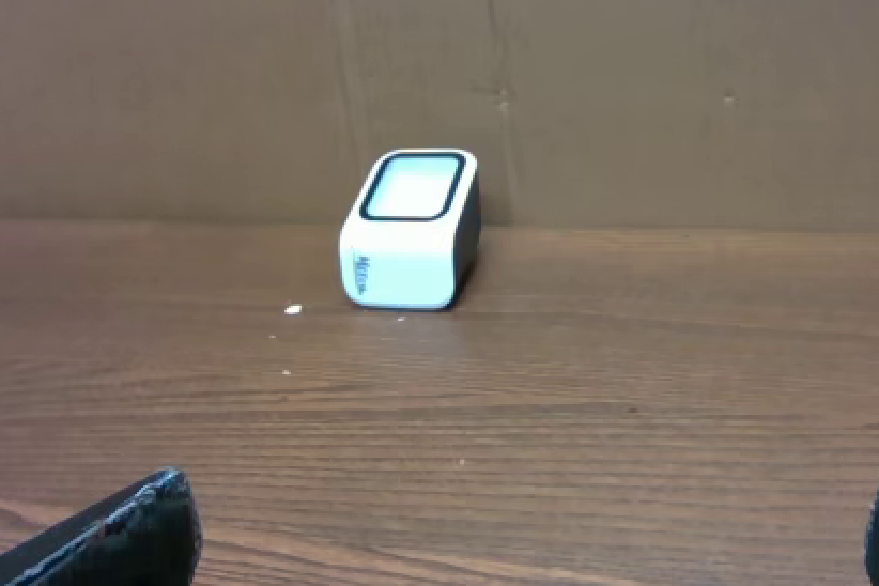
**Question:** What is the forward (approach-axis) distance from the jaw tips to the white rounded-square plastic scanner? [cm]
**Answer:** About 40.9 cm.

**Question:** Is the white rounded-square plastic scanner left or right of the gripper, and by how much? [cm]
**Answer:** 8.9 cm to the left.

